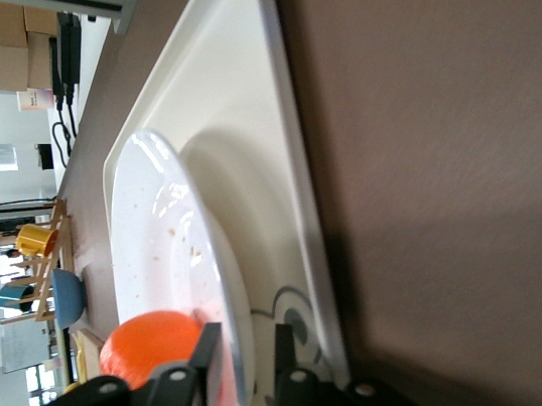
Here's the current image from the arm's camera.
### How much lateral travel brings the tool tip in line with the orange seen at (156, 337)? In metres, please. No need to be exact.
Left: 0.05 metres.

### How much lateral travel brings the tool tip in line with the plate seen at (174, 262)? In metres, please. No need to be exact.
Left: 0.06 metres.

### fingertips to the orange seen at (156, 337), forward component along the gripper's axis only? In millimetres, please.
45 millimetres.

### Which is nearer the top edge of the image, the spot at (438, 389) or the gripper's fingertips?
The gripper's fingertips.

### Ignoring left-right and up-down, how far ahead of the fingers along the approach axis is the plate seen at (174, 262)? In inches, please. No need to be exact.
4 inches.

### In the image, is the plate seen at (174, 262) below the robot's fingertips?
No.

